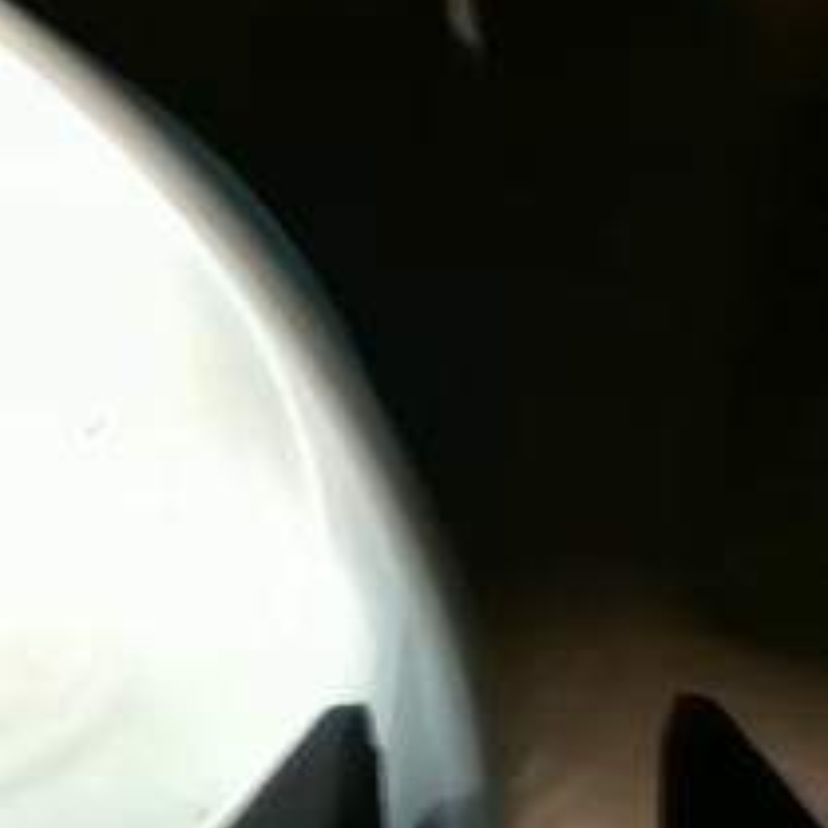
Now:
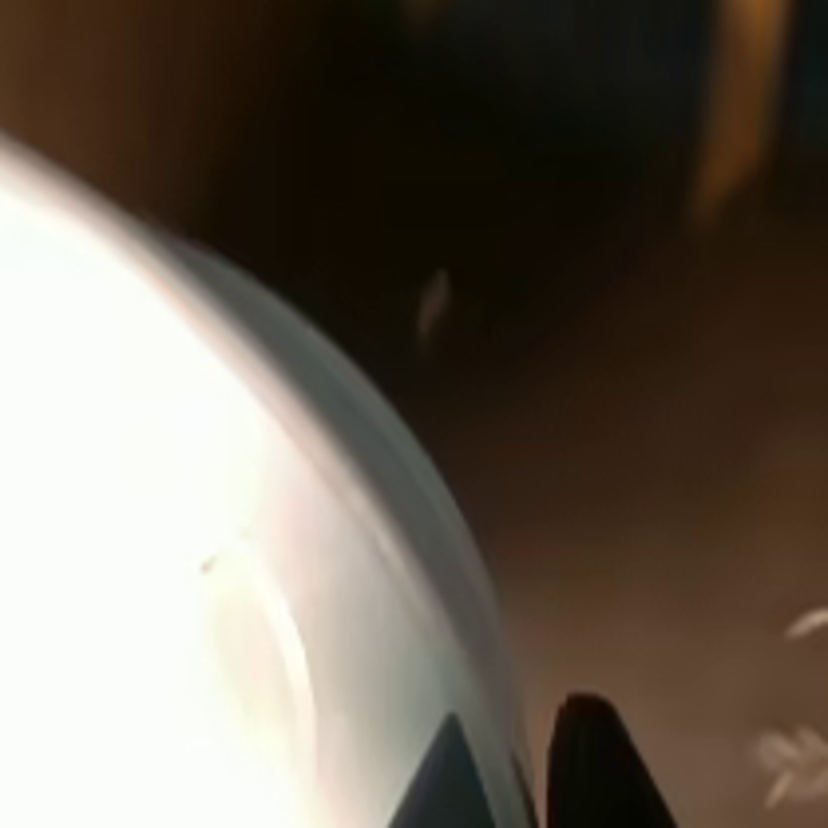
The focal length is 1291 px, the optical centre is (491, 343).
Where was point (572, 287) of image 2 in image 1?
out of view
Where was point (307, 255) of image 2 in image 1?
out of view
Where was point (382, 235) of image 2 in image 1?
out of view
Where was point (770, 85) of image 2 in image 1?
out of view
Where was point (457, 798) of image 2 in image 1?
on the gripper
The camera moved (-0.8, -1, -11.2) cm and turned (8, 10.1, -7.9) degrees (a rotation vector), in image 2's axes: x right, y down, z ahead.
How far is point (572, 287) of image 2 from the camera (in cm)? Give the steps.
Same point in image 1: out of view, so can't triangulate
Depth: about 22.0 cm
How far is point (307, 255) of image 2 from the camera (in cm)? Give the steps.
Same point in image 1: out of view, so can't triangulate
Depth: about 22.4 cm
